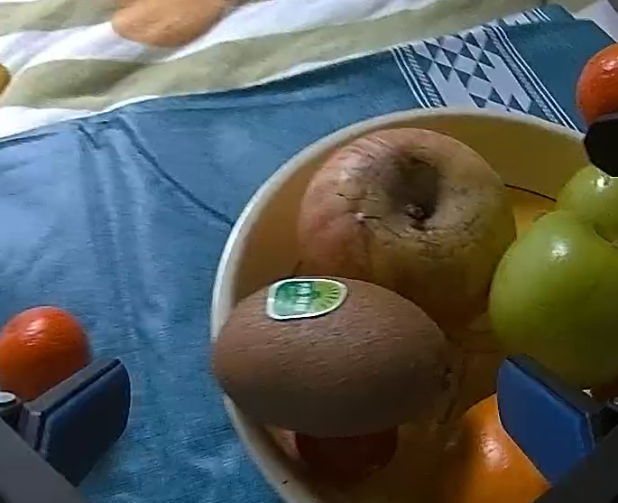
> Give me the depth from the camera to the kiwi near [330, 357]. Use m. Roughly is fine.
0.17 m, roughly.
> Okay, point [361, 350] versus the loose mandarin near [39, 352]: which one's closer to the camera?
Point [361, 350], it seems.
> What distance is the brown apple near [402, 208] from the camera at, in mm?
About 206 mm from the camera.
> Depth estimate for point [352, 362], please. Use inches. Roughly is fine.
It's roughly 7 in from the lens.
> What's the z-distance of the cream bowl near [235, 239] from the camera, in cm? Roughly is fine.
That's 23 cm.
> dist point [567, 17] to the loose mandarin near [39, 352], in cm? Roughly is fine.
I'd say 36 cm.
